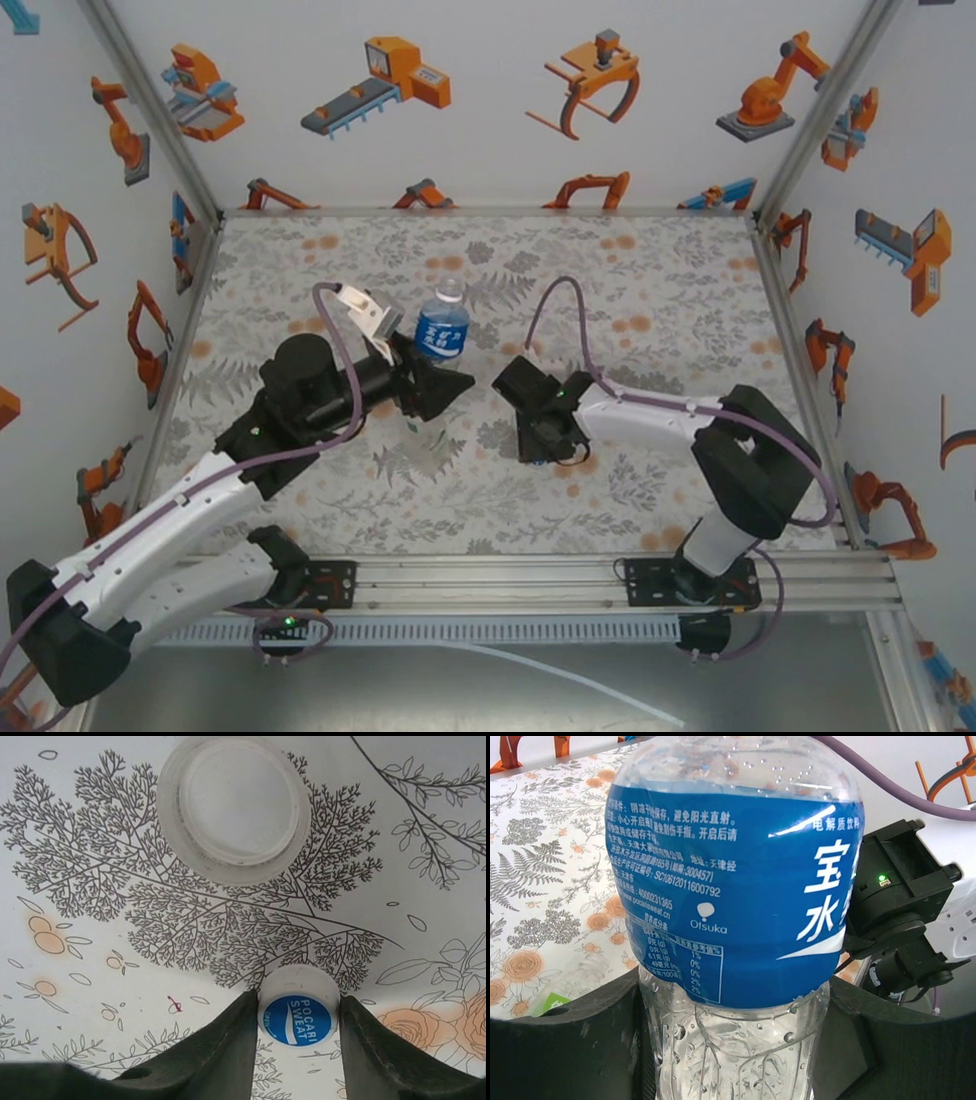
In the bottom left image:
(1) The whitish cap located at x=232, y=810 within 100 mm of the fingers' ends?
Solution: Yes
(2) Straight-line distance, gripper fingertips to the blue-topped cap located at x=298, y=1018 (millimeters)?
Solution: 10
